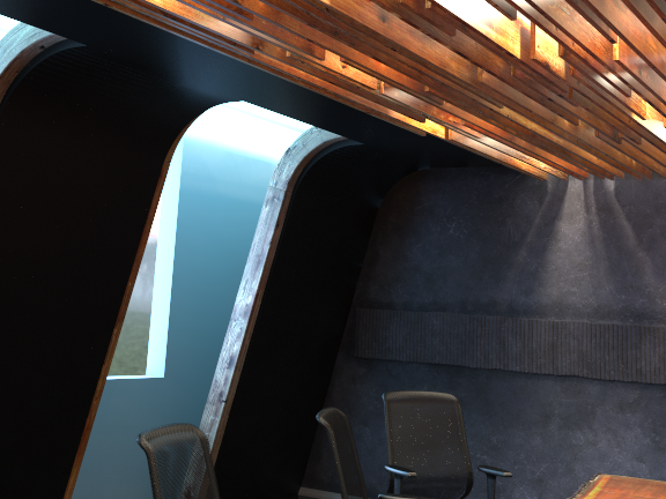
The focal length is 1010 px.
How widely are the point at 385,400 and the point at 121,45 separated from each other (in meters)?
2.84

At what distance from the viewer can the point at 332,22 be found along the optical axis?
4367 mm

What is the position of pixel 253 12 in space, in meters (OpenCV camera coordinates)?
(-0.33, -1.00, 4.19)

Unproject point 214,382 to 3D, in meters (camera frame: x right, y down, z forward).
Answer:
(-0.99, 1.08, 8.68)

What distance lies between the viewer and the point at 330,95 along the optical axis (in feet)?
19.3

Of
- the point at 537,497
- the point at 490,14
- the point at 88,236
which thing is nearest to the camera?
the point at 490,14

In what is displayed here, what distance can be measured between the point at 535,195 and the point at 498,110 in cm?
313

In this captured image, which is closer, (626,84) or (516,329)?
(626,84)

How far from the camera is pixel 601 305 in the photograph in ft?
29.0

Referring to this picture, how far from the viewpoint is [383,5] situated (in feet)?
13.2

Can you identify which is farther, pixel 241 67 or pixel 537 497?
pixel 537 497

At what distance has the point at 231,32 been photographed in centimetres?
465

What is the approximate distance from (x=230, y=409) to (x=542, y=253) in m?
2.99

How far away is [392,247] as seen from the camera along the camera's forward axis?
981cm

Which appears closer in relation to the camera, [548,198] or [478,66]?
[478,66]

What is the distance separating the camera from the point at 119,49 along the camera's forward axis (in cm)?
545

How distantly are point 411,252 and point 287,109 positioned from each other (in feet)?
10.2

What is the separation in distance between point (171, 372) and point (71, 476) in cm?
200

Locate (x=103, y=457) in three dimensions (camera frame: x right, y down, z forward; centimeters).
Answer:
(-183, 163, 841)

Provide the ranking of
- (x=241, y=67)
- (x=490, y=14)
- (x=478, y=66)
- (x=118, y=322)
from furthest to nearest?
1. (x=118, y=322)
2. (x=241, y=67)
3. (x=478, y=66)
4. (x=490, y=14)

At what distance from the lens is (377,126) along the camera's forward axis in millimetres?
7443

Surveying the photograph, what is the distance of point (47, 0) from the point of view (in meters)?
4.57

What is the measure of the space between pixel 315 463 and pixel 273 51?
5.88 meters
